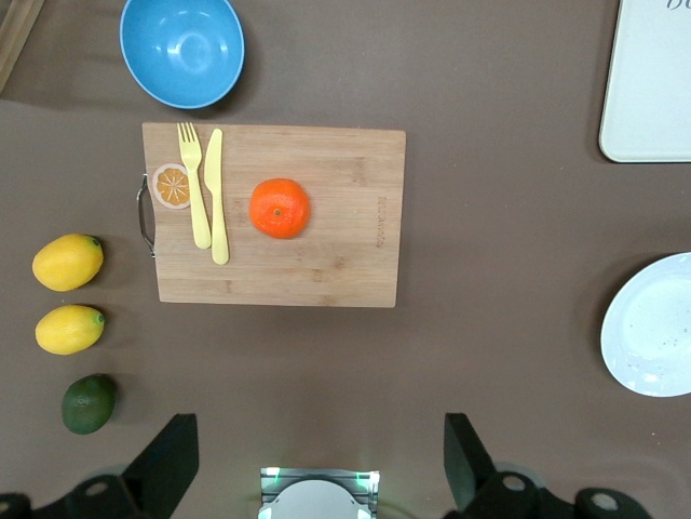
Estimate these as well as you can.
Prompt: What distance is the orange at pixel column 279, row 202 from the robot's fingertips? Measure in cm. No need to be exact.
Response: About 36 centimetres.

Prompt: Relative to the gripper's current aim, how far over and up or down is the yellow knife at pixel column 212, row 167? Measure in cm. No need to be exact.
Response: Left 16 centimetres / up 15 centimetres.

Prompt: If we only count the gripper's forward direction, how far is the yellow knife at pixel column 212, row 167 from the fingertips? Measure in cm. No need to be exact.
Response: About 38 centimetres.

